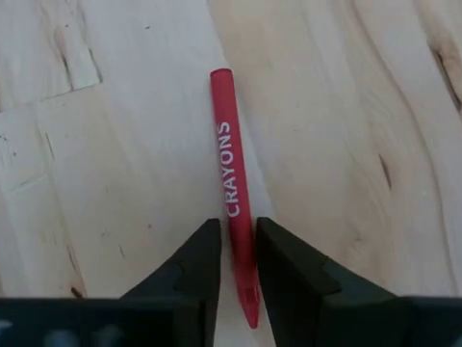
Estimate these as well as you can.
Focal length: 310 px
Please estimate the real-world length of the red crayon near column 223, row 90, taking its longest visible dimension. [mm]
78 mm
